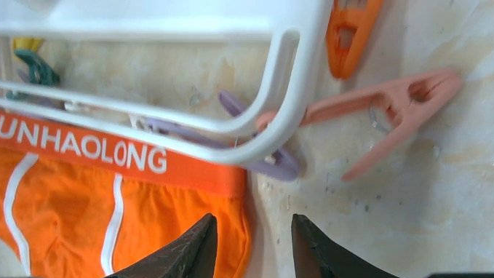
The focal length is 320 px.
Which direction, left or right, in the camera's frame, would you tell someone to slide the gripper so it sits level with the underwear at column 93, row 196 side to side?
left
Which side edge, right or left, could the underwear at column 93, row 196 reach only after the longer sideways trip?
right
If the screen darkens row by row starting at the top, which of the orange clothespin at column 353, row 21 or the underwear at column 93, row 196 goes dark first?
the orange clothespin
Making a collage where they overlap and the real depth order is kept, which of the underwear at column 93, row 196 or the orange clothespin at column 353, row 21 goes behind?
the underwear
